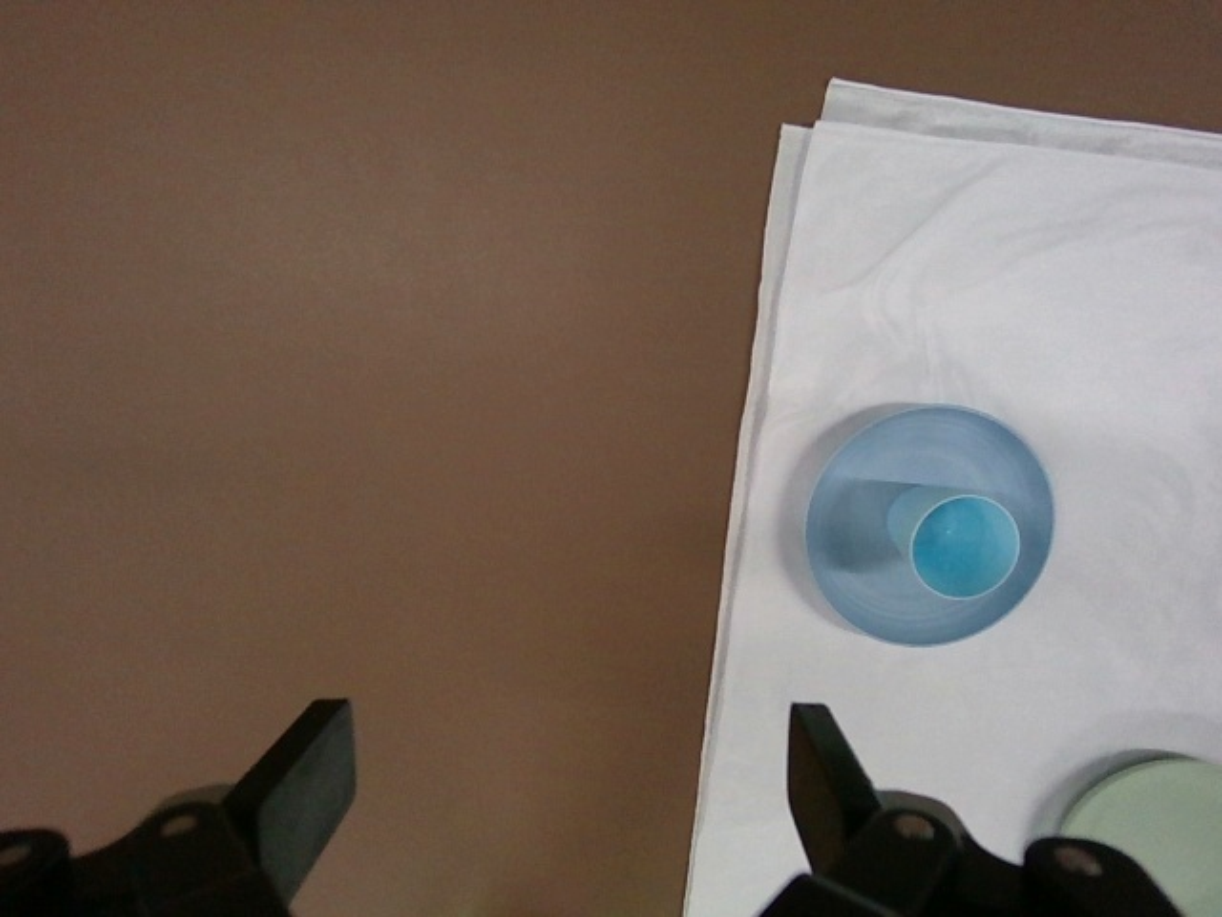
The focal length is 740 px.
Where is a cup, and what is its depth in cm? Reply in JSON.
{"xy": [957, 535], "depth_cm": 56.0}
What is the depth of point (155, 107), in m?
0.563
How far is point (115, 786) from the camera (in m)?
0.665
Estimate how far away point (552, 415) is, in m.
0.598
